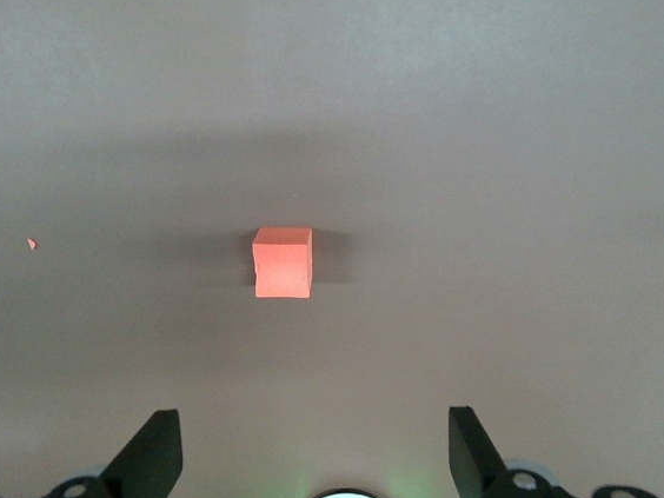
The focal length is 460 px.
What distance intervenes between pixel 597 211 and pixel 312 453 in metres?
0.50

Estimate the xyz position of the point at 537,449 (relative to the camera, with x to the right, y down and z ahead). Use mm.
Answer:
(293, 286, 637)

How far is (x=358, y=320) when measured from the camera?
57.6 centimetres

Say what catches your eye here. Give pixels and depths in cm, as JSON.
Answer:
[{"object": "tiny orange crumb", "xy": [31, 244], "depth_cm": 56.1}, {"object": "orange block", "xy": [284, 261], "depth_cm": 48.5}]

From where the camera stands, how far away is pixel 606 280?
0.54 meters

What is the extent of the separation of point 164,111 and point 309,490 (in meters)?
0.57

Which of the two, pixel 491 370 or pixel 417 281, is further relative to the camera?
pixel 491 370

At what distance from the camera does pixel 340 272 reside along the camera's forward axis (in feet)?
1.81

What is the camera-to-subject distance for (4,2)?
462mm

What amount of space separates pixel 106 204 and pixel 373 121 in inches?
12.72

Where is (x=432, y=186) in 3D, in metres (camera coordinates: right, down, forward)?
(0.112, -0.070, 0.505)

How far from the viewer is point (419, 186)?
1.661ft

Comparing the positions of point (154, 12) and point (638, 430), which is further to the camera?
point (638, 430)

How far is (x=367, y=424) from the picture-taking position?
63.7 cm

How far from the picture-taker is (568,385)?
594 millimetres

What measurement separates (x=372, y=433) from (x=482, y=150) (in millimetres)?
414

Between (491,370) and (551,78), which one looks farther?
(491,370)

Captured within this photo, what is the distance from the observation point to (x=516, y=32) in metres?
0.44
